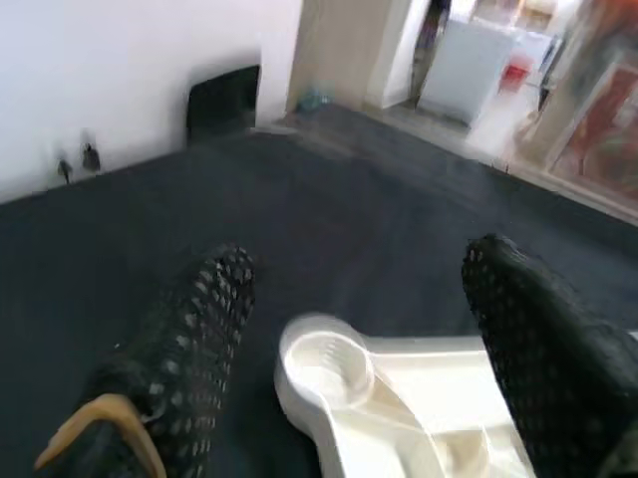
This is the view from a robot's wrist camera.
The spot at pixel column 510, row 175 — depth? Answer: ~80.9 cm
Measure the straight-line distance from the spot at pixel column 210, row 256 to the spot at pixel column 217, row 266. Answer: ~0.4 cm
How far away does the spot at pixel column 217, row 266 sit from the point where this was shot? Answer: ~8.3 cm
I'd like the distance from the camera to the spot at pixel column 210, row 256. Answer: ~8.5 cm
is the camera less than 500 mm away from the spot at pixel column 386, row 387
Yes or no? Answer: yes
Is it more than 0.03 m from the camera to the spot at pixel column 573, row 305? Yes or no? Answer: yes
